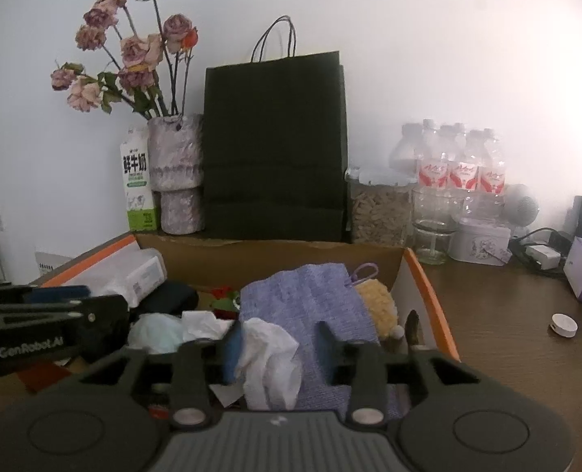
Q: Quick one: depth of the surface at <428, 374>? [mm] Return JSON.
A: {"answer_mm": 69}
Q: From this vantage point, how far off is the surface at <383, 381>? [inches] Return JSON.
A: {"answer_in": 2.7}
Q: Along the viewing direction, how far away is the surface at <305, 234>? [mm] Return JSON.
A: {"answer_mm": 520}
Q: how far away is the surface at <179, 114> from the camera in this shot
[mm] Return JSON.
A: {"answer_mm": 516}
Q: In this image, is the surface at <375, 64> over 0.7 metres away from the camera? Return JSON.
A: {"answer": false}
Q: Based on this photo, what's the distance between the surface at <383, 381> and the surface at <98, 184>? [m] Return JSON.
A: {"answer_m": 0.932}
